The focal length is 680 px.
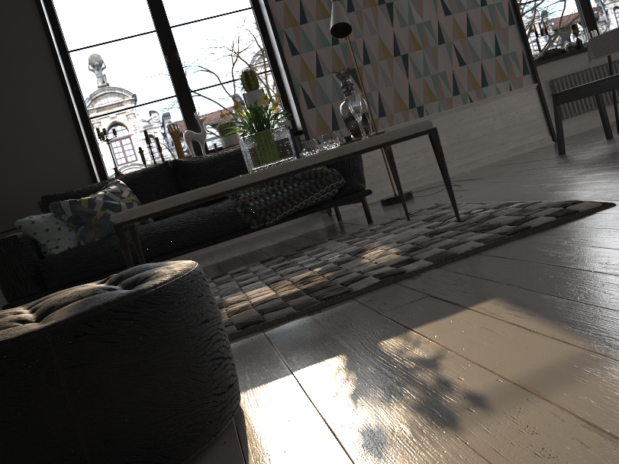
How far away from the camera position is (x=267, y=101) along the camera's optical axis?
3.16m

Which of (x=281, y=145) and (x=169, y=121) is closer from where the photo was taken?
(x=281, y=145)

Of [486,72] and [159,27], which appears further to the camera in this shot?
[486,72]

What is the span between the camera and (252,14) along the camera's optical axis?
119 feet

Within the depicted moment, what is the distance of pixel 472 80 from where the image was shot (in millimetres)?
6169

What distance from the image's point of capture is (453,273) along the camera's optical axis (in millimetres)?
2154

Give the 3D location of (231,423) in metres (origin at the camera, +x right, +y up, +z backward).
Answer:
(-0.16, -0.39, -1.43)

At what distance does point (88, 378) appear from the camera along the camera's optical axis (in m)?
1.14

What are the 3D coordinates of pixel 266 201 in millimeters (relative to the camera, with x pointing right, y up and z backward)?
(-257, 188, -4090)

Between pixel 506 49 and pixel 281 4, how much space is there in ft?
7.12

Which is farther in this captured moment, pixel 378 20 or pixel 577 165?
pixel 378 20

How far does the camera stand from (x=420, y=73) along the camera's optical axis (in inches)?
239

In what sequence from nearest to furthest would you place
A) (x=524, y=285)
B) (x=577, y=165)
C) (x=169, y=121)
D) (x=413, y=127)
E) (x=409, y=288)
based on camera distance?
(x=524, y=285), (x=409, y=288), (x=413, y=127), (x=577, y=165), (x=169, y=121)

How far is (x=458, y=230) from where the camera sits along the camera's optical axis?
9.33 ft

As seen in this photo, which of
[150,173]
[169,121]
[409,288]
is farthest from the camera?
[169,121]

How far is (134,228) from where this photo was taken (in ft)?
11.3

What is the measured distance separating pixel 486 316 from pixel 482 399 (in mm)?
476

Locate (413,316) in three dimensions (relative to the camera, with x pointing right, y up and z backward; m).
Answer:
(0.28, -0.22, -1.81)

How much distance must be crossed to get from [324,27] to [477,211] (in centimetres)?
327

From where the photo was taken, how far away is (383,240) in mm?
3224

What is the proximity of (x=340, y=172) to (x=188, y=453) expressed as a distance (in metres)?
3.16

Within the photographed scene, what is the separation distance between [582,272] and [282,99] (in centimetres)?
462

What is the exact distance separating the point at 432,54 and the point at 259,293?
398 cm
